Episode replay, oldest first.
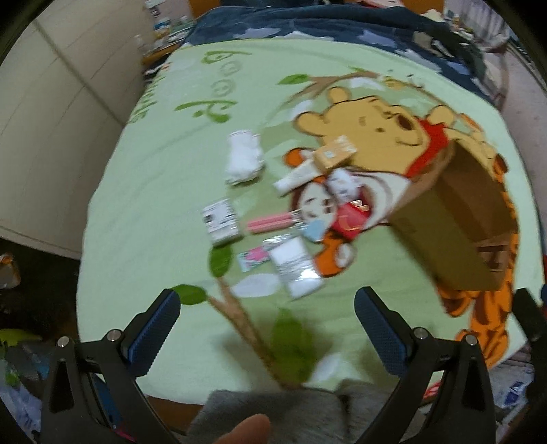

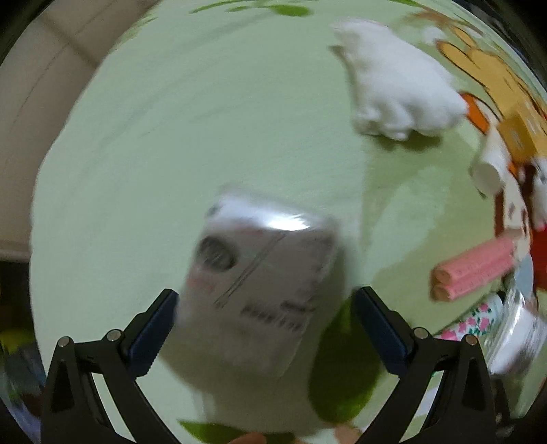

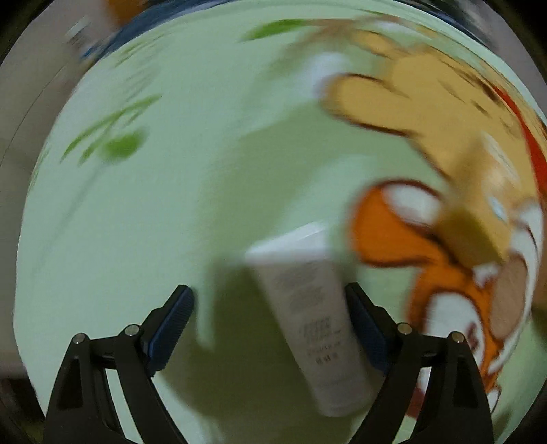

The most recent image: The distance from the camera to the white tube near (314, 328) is 101 mm.
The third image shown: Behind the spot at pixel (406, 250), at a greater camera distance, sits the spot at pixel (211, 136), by 38 mm.
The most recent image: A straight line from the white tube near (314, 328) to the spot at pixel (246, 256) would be 55 mm long.
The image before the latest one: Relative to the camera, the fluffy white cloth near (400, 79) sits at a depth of 77 mm.
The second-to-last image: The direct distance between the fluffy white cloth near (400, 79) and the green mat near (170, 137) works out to 158 mm.
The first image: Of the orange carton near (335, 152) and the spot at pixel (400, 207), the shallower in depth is the spot at pixel (400, 207).
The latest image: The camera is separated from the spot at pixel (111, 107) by 186 mm.
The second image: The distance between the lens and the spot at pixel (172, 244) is 122 mm.
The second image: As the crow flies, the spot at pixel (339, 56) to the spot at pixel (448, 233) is 159 mm.
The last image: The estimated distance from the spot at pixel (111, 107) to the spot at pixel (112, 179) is 144 mm.
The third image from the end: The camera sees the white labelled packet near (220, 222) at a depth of 376 mm.
